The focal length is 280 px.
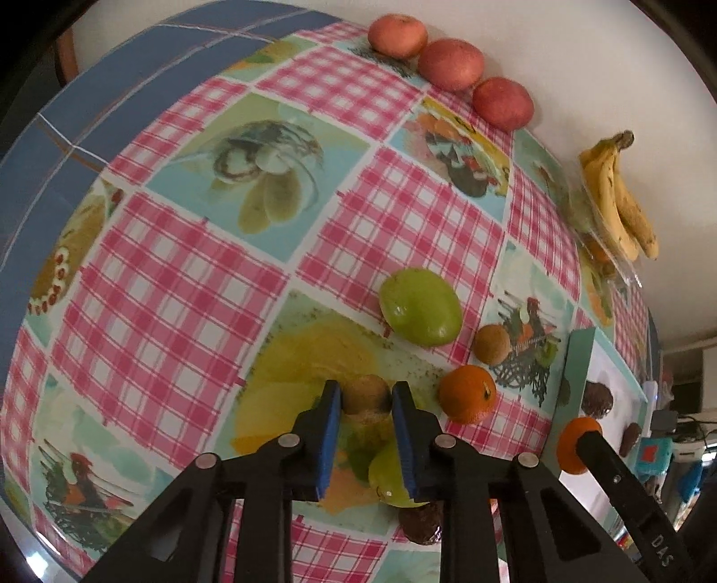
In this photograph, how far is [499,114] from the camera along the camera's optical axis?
0.23 meters

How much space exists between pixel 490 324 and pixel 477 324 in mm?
14

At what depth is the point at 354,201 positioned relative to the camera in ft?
0.54

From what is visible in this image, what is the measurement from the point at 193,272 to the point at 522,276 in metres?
0.24

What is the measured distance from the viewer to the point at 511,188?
0.23 meters

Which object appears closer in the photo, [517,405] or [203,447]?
[203,447]

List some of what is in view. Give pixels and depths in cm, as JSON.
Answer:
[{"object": "small brown fruit", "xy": [365, 395], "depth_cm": 12.1}, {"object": "green pear-like fruit", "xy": [420, 306], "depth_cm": 13.2}, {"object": "mandarin", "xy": [467, 393], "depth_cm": 14.0}]

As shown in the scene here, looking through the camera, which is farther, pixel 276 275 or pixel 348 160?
pixel 348 160

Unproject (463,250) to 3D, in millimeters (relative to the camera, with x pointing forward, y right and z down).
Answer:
(188, 73, -47)

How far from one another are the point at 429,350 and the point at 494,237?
11.5 centimetres

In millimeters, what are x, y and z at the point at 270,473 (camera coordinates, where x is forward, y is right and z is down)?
(64, -25, 43)

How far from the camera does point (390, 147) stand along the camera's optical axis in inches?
7.23

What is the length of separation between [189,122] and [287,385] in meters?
0.20

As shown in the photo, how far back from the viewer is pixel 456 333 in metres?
0.14

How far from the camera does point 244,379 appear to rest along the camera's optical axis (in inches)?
5.04

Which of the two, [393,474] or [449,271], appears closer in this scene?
[393,474]

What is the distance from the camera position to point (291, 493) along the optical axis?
6.5 cm

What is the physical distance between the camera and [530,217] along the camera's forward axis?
22.5cm
